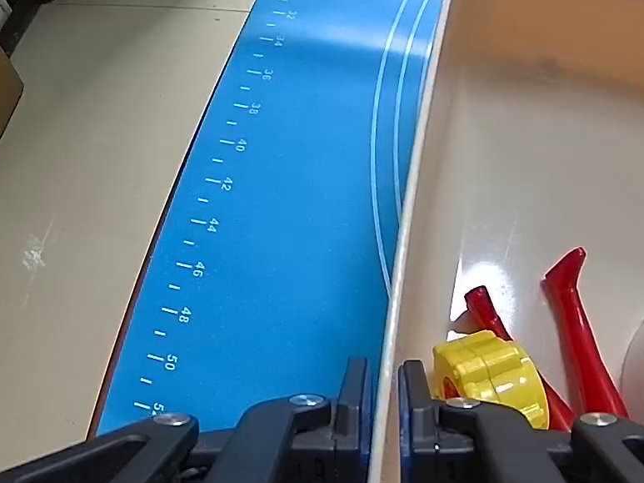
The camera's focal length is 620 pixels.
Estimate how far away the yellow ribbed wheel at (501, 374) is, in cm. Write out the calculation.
Physical size ≈ 3.8 cm
Endpoints: (432, 353), (544, 388)
Size in pixels = √((544 − 432)² + (388 − 353)²) = 117 px
Depth = focal length × physical size ÷ size in pixels = 620 × 3.8 ÷ 117 = 20.1 cm
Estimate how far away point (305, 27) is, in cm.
29.4
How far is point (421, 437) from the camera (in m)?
0.103
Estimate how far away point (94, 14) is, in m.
0.873
